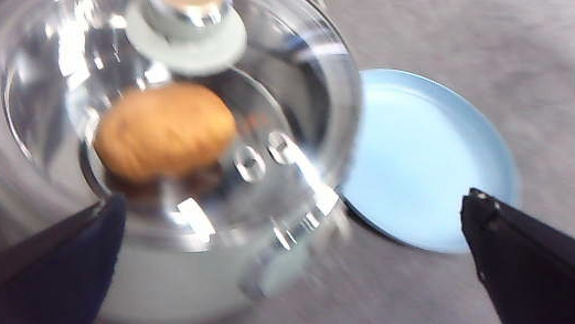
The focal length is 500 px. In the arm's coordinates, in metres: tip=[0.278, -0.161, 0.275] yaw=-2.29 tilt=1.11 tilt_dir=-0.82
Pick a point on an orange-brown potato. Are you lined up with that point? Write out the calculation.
Orange-brown potato: pixel (164, 129)
Spot straight below the gripper: below the image
Error right in the image ≈ -0.056 m
Error up in the image ≈ 0.143 m
Image right, in the arm's axes = (cos(yaw), sin(yaw)) = (cos(-2.29), sin(-2.29)) = (-0.659, -0.752)
Image up, in the arm's axes = (-sin(yaw), cos(yaw)) = (0.752, -0.659)
Move = error right · image right + error up · image up = -0.056 · (-0.659, -0.752) + 0.143 · (0.752, -0.659) = (0.144, -0.052) m
Target = tip + move = (0.278, -0.161) + (0.144, -0.052) = (0.422, -0.213) m
Length of the move = √(0.144² + (-0.052)²) = 0.153 m
Lined up (within 0.02 m)? 0.153 ≥ 0.02, so no
